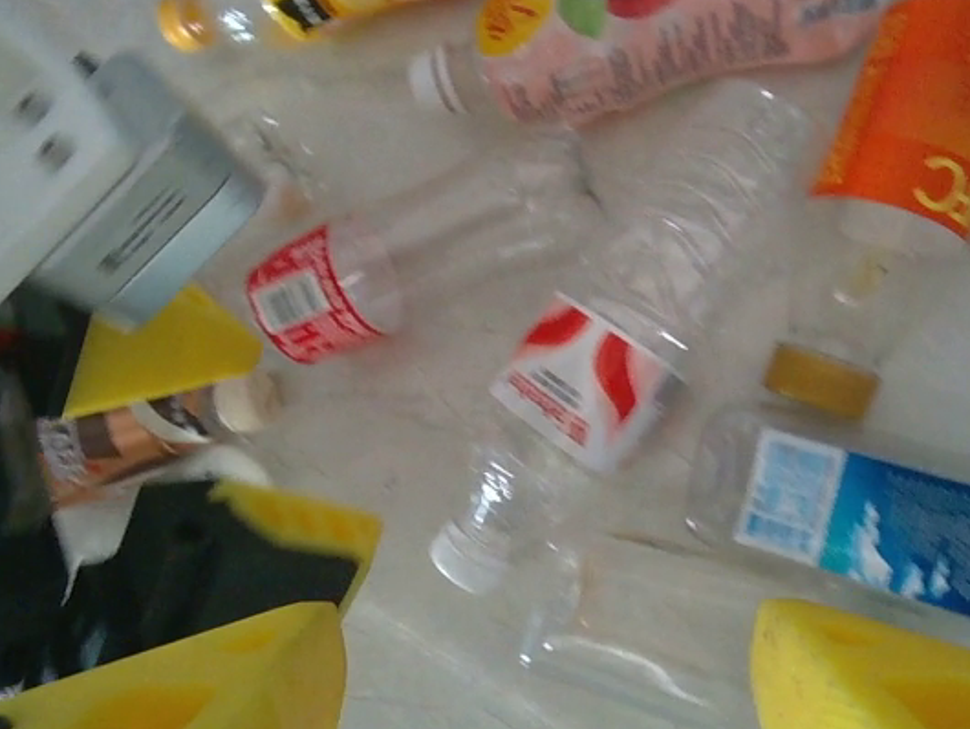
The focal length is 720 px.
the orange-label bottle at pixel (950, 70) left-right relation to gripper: right
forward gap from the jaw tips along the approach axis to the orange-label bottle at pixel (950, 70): 193 mm
